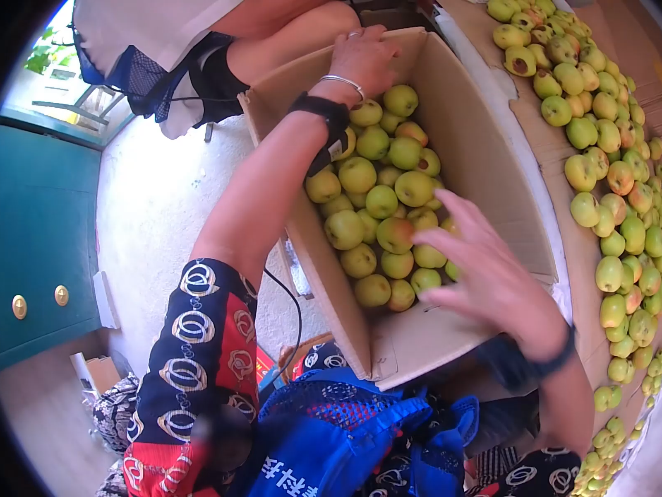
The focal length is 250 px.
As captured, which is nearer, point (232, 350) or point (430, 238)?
point (232, 350)

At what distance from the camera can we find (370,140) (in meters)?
0.397

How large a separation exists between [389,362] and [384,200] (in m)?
0.252

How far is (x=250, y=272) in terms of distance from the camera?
241mm

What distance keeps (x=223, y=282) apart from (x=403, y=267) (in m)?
0.322

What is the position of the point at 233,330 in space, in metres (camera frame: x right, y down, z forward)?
(-0.079, 0.064, 0.185)

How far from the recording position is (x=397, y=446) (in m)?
0.216

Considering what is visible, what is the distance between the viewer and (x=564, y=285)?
0.298 m

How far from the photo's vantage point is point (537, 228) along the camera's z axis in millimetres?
235

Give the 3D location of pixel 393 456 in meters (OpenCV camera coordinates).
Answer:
(0.061, 0.231, 0.205)

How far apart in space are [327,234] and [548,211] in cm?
37.7

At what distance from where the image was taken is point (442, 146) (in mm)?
410

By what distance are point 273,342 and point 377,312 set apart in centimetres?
45.0

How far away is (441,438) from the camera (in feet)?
0.869

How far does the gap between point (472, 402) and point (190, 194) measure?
3.311 feet

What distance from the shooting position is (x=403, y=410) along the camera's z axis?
0.201m

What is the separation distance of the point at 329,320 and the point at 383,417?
0.117 metres

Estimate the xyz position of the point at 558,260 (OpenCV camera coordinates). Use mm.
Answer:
(376, 16, 296)

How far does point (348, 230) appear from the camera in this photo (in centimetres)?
40.2
